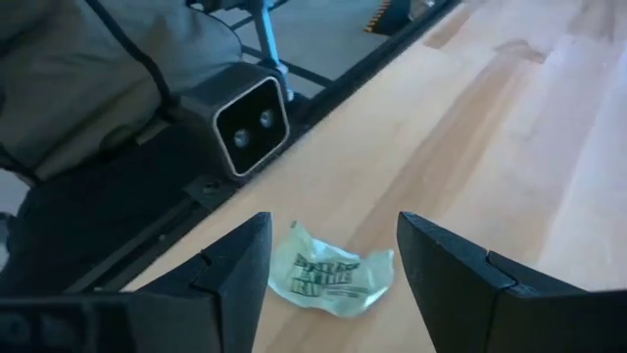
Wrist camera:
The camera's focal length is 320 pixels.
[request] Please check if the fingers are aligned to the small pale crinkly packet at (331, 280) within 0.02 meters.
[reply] Nope
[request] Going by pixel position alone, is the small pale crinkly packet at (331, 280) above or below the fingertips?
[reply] The small pale crinkly packet at (331, 280) appears below the fingertips in the photo.
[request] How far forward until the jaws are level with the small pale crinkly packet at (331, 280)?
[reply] 16 millimeters along the approach axis.
